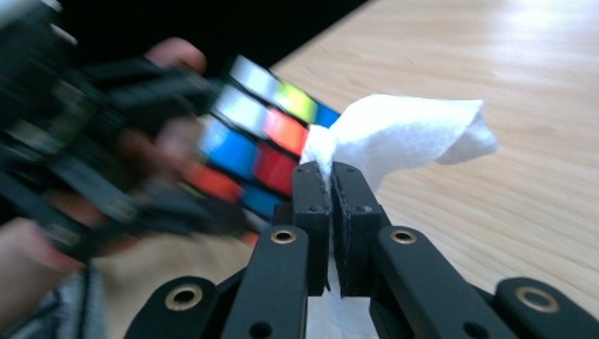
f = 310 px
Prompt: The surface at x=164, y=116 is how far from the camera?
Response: approximately 16.8 cm

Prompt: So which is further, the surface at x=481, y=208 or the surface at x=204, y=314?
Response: the surface at x=481, y=208

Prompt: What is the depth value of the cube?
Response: approximately 14.0 cm

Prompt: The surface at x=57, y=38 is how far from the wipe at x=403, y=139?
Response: approximately 15.4 cm

